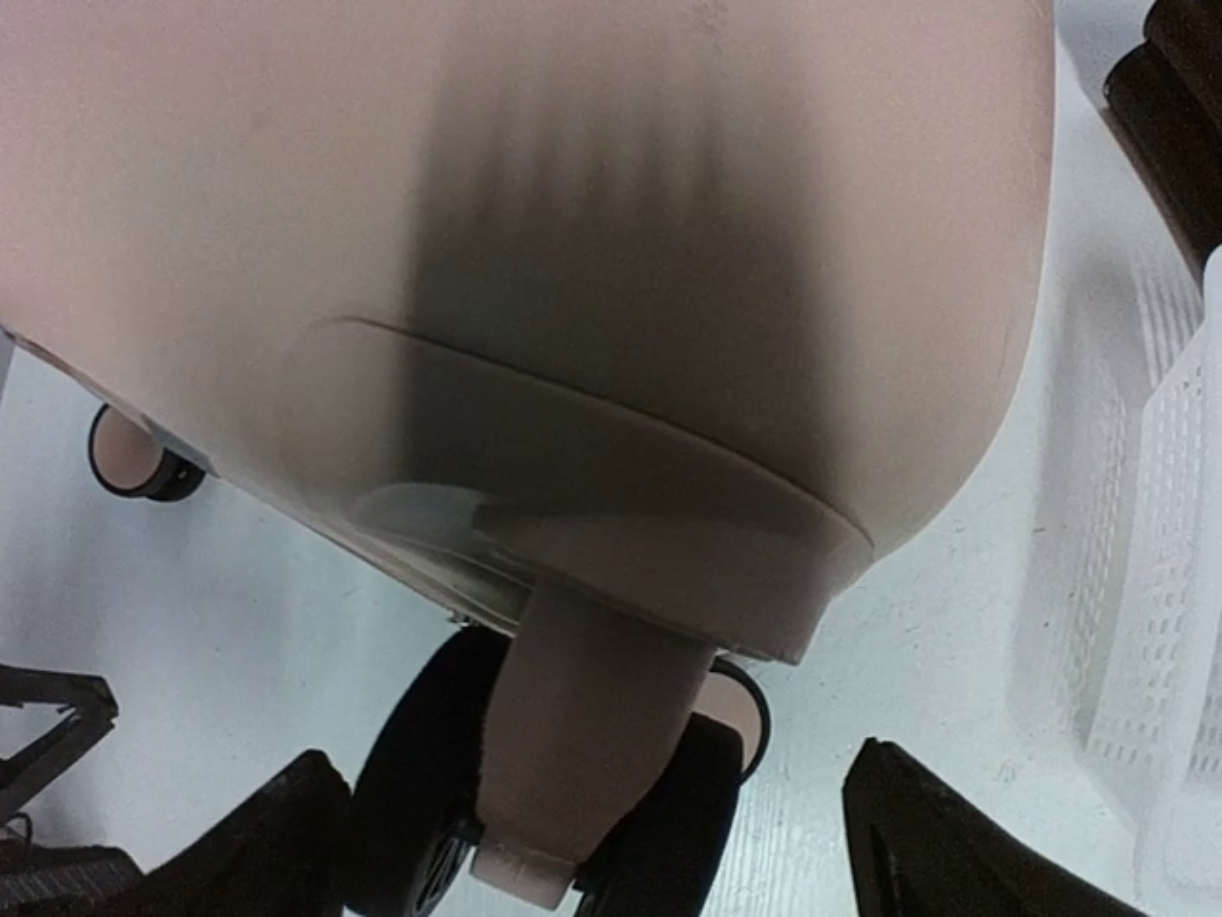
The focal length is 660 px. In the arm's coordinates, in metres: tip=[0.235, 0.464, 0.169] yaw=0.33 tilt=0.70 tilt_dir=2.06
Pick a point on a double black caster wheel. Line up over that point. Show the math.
Double black caster wheel: pixel (134, 467)
Going straight down, the gripper lands at: (601, 788)
Offset right in the image: about -0.249 m
Offset up in the image: about 0.090 m
Image right, in the arm's axes = (cos(yaw), sin(yaw)) = (cos(0.33), sin(0.33)) = (0.946, 0.324)
Image up, in the arm's axes = (-sin(yaw), cos(yaw)) = (-0.324, 0.946)
Move = offset right * image right + offset up * image up = -0.249 * (0.946, 0.324) + 0.090 * (-0.324, 0.946) = (-0.265, 0.004) m
Target = tip + move = (0.235, 0.464) + (-0.265, 0.004) = (-0.030, 0.468) m
Distance to move = sqrt((-0.265)^2 + 0.004^2) = 0.265 m
Lined up already (within 0.02 m)? 0.265 >= 0.02, so no
